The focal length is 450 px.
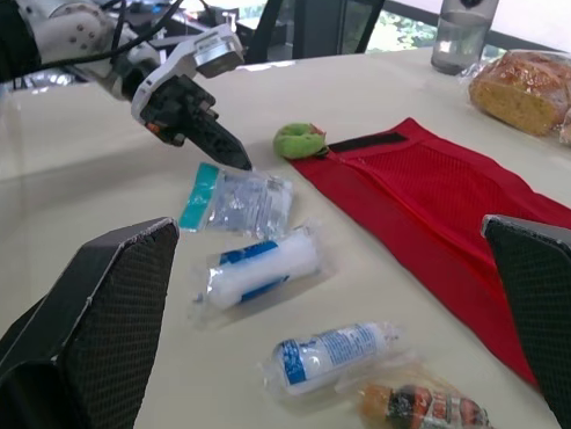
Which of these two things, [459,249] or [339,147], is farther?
[339,147]

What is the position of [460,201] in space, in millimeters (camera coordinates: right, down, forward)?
(160, -13, 413)

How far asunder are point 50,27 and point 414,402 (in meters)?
0.39

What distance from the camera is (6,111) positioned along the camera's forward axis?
540 millimetres

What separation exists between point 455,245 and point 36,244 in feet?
1.08

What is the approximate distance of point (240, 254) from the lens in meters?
0.31

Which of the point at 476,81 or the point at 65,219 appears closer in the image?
the point at 65,219

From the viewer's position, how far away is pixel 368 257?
359 mm

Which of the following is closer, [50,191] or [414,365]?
[414,365]

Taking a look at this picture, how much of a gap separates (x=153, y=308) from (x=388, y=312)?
9.90 inches

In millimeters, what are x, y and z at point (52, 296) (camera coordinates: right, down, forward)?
(-34, 12, 66)

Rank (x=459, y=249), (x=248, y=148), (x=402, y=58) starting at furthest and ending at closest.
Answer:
(x=402, y=58) → (x=248, y=148) → (x=459, y=249)

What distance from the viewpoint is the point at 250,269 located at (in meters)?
0.31

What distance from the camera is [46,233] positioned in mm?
362

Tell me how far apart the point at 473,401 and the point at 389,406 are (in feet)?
0.15

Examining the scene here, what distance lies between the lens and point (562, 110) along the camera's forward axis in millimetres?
532

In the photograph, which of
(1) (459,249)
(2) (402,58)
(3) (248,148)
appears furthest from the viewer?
(2) (402,58)

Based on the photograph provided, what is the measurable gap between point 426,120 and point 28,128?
481 mm

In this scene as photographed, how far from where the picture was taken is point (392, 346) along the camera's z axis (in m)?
0.27

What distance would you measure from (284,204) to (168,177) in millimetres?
117

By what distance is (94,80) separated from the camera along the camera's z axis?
433 mm

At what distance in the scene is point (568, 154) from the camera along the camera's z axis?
53.0cm

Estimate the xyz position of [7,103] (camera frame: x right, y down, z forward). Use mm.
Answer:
(-354, -141, 565)
